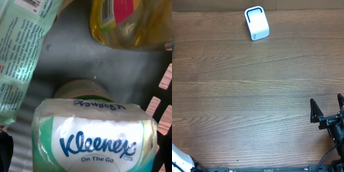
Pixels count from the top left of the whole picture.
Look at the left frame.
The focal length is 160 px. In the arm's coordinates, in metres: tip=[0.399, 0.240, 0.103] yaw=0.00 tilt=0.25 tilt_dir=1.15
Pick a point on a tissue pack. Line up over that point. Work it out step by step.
Tissue pack: pixel (93, 138)
Going straight down, the gripper lands at: (76, 100)
Offset right in the image: about 0.001 m
Offset up in the image: about 0.021 m (as if seen from straight overhead; perspective puts the point's pixel below the landing spot)
Image right, in the arm's axes = (cos(yaw), sin(yaw)) = (cos(0.00), sin(0.00)) = (1.000, 0.000)
Image up, in the arm's axes = (-sin(yaw), cos(yaw)) = (0.000, 1.000)
Move = offset right * image right + offset up * image up = 0.001 * (1.000, 0.000) + 0.021 * (0.000, 1.000) = (0.001, 0.021) m
Target = tip + move = (0.399, 0.240) + (0.001, 0.021) = (0.400, 0.261) m
Distance to move = sqrt(0.001^2 + 0.021^2) = 0.021 m
Lined up to begin with (within 0.02 m)? 0.021 >= 0.02, so no
